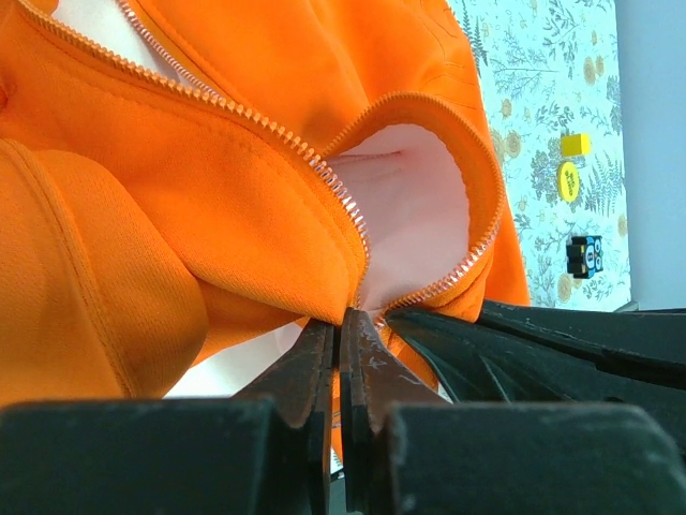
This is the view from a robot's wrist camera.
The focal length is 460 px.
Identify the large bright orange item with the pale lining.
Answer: It is a piece of fabric clothing, such as a jacket or hoodie.
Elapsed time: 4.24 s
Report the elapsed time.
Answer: 4.24 s
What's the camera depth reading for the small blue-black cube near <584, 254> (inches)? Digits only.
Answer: 22.7
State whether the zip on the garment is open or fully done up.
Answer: Open
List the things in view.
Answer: An orange zip-up garment, black gripper jaws, a yellow block, a round yellow object, a small black and blue block, and a botanical-patterned surface.
